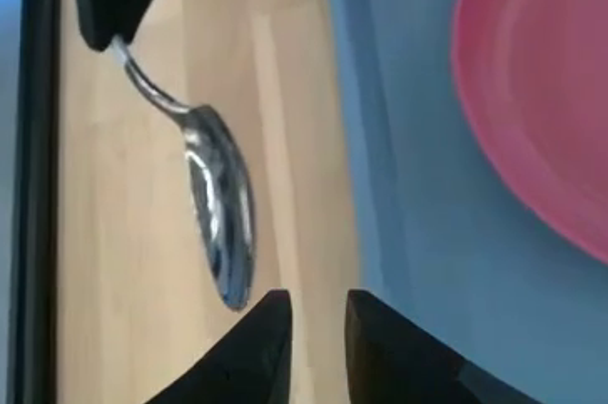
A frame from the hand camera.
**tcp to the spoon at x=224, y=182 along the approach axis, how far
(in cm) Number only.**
4.8

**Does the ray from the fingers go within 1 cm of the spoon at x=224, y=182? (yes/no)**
No

